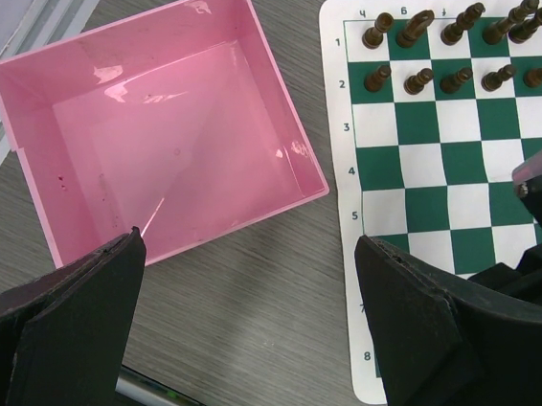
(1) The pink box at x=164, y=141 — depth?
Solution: Around 29.4 cm
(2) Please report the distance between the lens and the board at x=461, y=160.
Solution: Around 31.9 cm
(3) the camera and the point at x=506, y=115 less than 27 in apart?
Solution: Yes
